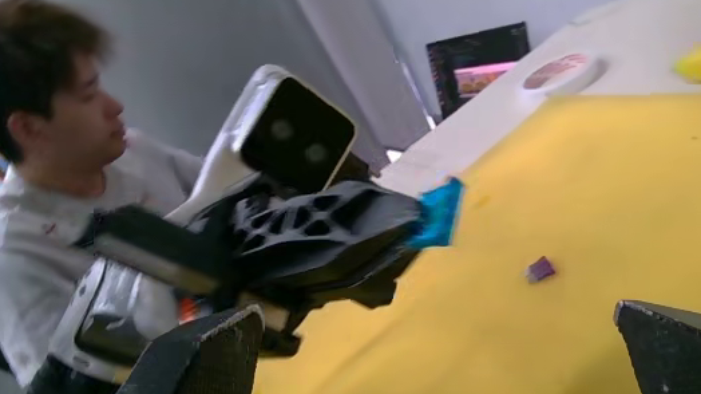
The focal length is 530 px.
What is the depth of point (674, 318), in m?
0.09
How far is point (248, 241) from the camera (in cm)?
16.9
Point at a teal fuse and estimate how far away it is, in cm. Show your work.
Location: (440, 215)
Opposite edges: (427, 246), (444, 184)
Apparent size = sqrt((444 - 427)**2 + (246 - 184)**2) = 64 px
Real size ~ 1.5 cm
Distance = focal length * real size / apparent size = 530 * 1.5 / 64 = 12.4 cm
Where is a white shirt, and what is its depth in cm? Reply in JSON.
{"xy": [26, 267], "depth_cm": 74.4}
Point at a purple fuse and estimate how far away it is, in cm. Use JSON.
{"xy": [539, 271], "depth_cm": 35.6}
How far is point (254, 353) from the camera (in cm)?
10.1
